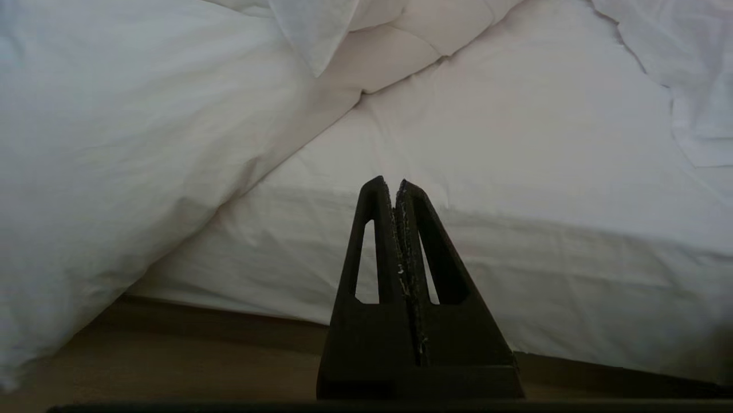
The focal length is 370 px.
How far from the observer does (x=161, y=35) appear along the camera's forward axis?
391 millimetres

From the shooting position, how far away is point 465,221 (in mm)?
377

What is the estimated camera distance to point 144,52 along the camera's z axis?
38.0cm

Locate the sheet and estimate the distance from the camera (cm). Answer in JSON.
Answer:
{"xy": [515, 172], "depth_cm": 39.4}

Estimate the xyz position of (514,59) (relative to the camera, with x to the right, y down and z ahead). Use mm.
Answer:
(223, -225, 564)

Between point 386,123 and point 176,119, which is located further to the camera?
point 386,123

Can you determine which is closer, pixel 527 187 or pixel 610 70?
pixel 527 187

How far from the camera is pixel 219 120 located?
1.227 ft

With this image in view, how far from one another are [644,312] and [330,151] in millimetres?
384

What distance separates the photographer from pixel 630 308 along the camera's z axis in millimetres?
395

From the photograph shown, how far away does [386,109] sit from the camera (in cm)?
45.8

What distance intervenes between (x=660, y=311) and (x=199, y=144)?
0.51 m

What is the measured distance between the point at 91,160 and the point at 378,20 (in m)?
0.32

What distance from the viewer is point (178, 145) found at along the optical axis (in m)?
0.37

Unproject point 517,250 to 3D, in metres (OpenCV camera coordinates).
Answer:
(0.153, 0.045, 0.379)

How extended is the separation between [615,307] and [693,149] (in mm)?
198

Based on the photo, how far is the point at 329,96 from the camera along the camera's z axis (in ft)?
1.36

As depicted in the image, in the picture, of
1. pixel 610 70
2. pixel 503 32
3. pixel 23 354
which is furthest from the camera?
pixel 503 32
